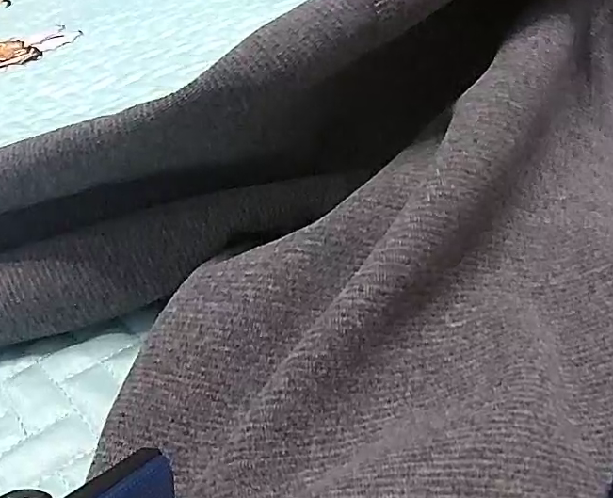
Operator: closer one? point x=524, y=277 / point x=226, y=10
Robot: point x=524, y=277
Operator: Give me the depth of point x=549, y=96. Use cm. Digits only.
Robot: 19.7
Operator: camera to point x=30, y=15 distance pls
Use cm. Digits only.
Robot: 65.0
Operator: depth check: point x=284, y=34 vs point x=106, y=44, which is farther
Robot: point x=106, y=44
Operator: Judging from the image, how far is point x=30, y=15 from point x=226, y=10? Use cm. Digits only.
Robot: 25.6
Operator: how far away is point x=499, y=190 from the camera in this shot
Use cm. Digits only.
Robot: 17.4
